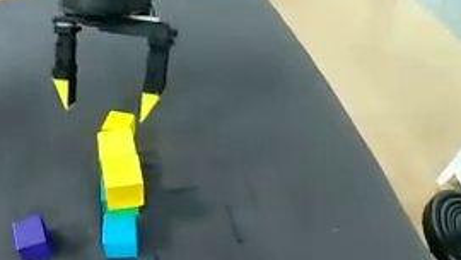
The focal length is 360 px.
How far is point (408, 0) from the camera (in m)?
3.38
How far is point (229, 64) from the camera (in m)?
0.55
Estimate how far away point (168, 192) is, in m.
0.37
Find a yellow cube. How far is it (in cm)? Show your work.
Pixel: (122, 170)
Edge pixels: (119, 154), (127, 208)
Apparent size = sqrt((127 - 119)^2 + (208 - 154)^2) = 55 px
True size: about 4.3 cm
Distance = focal length * true size / apparent size = 360 * 4.3 / 55 = 28.1 cm
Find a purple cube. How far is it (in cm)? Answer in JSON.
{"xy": [29, 233], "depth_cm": 27.5}
